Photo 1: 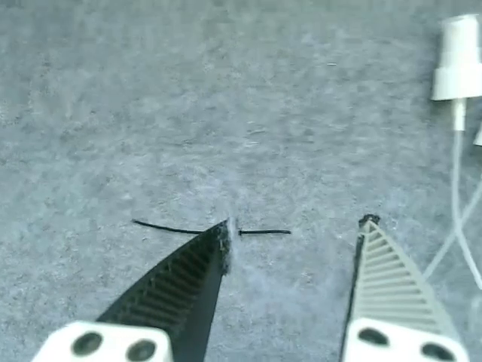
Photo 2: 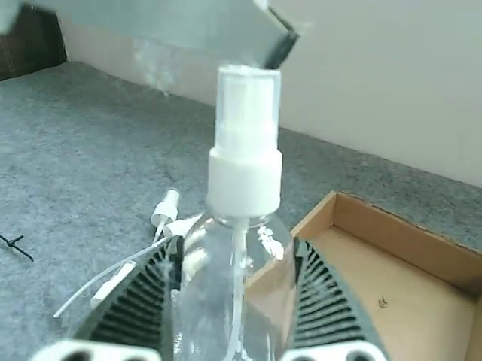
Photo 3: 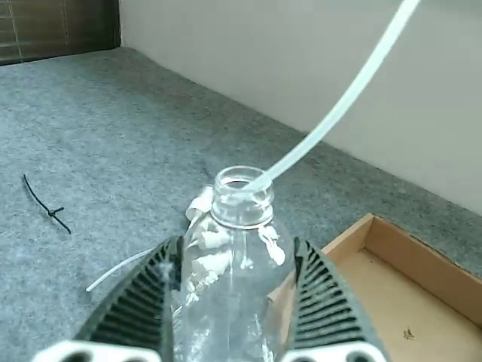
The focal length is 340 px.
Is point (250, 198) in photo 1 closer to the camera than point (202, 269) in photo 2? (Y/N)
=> N
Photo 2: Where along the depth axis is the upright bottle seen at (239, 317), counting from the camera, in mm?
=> 110 mm
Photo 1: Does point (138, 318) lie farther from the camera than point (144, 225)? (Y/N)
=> N
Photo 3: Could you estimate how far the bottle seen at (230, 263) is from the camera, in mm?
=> 108 mm
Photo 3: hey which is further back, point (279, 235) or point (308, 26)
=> point (308, 26)
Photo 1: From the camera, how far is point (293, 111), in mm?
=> 199 mm
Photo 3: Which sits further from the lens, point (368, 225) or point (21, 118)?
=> point (21, 118)
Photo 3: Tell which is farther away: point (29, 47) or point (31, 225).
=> point (29, 47)
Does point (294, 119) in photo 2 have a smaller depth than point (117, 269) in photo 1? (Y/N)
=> N
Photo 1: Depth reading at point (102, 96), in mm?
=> 214 mm
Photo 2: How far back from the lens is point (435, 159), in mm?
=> 430 mm
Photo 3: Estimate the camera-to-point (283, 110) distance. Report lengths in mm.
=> 536 mm
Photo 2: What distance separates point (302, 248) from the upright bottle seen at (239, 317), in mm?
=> 30 mm
